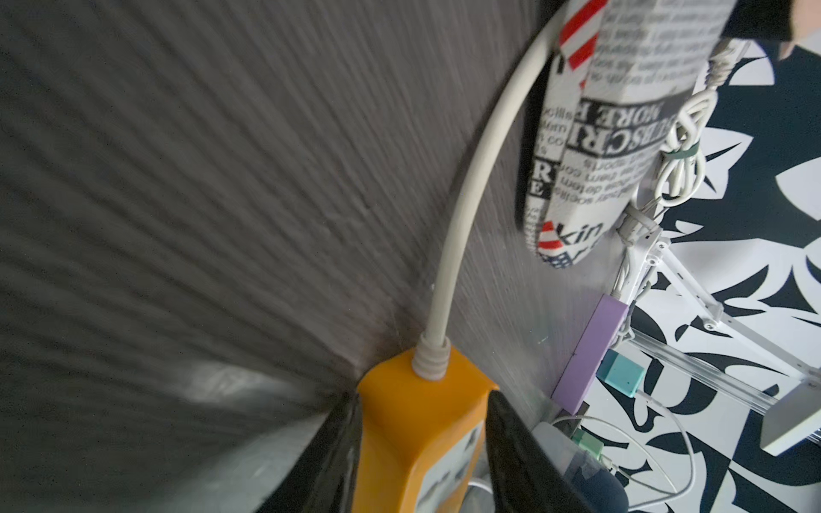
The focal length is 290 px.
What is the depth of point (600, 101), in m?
0.084
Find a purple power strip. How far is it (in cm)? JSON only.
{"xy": [611, 311], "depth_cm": 37.7}
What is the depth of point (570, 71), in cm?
8.8
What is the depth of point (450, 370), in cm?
9.9
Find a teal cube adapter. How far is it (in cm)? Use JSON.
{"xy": [620, 371], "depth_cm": 37.4}
